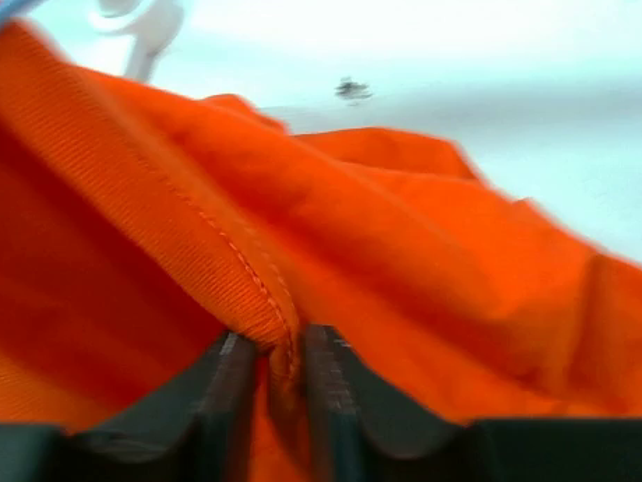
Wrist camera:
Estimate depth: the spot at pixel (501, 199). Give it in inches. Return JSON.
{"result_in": 8.4}
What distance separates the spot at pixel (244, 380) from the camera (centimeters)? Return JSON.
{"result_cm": 10.7}
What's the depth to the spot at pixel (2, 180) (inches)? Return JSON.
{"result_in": 5.5}
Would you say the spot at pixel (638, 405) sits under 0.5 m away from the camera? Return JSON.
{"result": true}
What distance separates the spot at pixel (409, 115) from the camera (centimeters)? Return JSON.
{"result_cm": 28.8}
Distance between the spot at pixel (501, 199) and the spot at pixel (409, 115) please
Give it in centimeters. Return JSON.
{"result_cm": 9.1}
